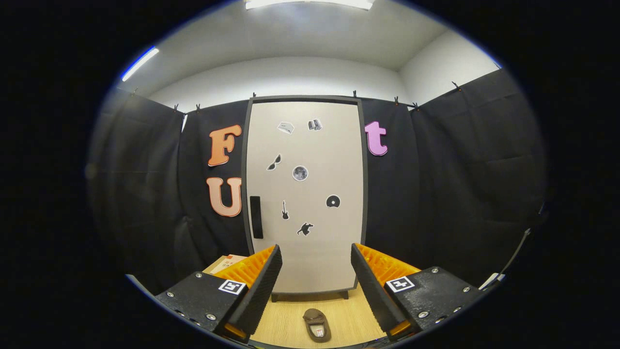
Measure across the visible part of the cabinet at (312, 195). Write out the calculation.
Real span ≈ 36.5 cm
Endpoints: (242, 195), (367, 195)
Span in the image = 367 − 242 = 125 px
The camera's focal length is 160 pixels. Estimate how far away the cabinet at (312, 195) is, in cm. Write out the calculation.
Distance from the camera = focal length × real span / span in the image = 160 × 36.5 / 125 = 46.7 cm
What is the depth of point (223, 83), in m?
1.081
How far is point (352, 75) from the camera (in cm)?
119.4
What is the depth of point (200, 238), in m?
0.948
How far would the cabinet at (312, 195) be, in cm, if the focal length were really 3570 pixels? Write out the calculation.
Distance from the camera = focal length × real span / span in the image = 3570 × 36.5 / 125 = 1042.4 cm
